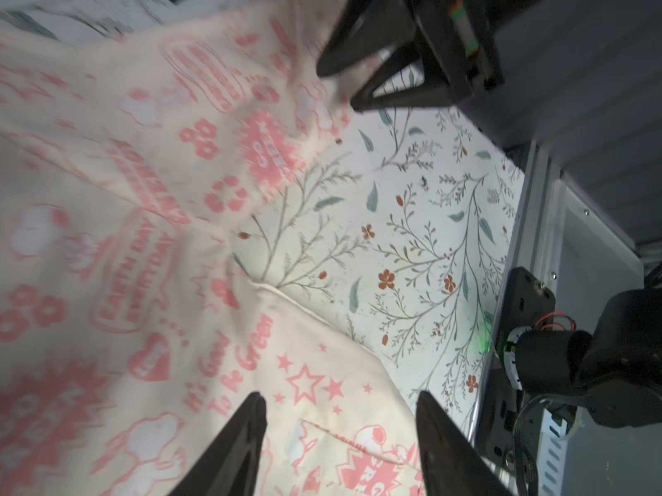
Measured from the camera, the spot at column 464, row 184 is 33.3 cm away.
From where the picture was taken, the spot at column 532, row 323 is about 30.9 cm away.
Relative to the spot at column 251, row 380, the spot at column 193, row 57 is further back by 5.9 cm.
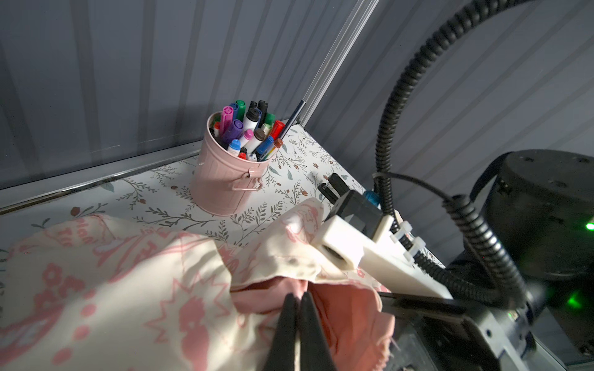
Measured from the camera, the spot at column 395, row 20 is 50.0 cm away.
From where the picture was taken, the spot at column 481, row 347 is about 10.0 cm away.
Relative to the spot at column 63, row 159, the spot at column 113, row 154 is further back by 4.5 cm.
